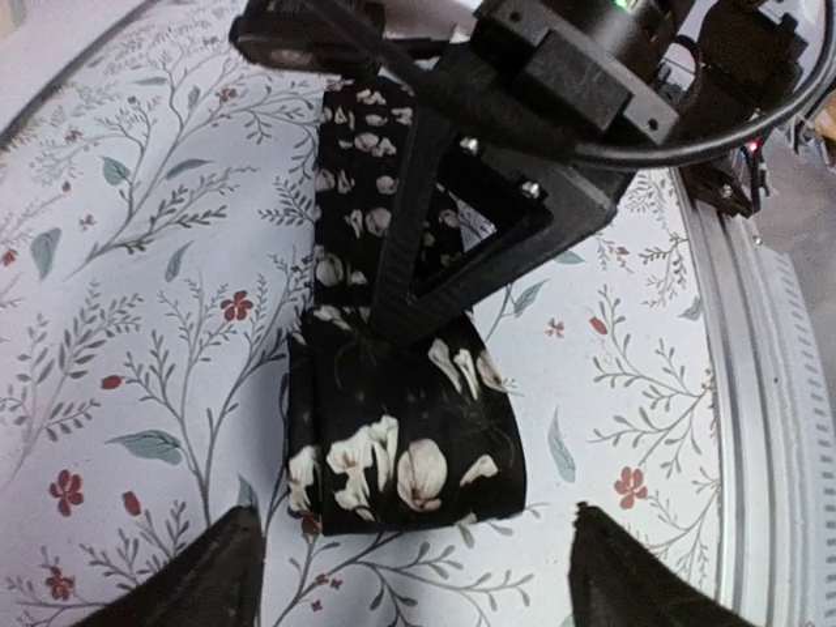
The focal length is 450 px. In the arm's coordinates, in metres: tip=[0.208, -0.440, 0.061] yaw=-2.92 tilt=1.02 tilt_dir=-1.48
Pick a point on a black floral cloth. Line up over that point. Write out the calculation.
Black floral cloth: pixel (405, 436)
Spot straight below the gripper: (392, 538)
Offset right in the picture ≈ 0.001 m
Offset up in the picture ≈ 0.027 m
Picture right, in the arm's axes = (cos(yaw), sin(yaw)) = (cos(-2.92), sin(-2.92)) = (-0.976, -0.220)
Picture up, in the arm's axes = (-sin(yaw), cos(yaw)) = (0.220, -0.976)
Move = offset right × picture right + offset up × picture up = 0.001 × (-0.976, -0.220) + 0.027 × (0.220, -0.976) = (0.005, -0.027) m
Goal = tip + move = (0.208, -0.440) + (0.005, -0.027) = (0.213, -0.467) m
Distance to move = √(0.005² + (-0.027)²) = 0.027 m
Lined up already (within 0.02 m)? 0.027 ≥ 0.02, so no
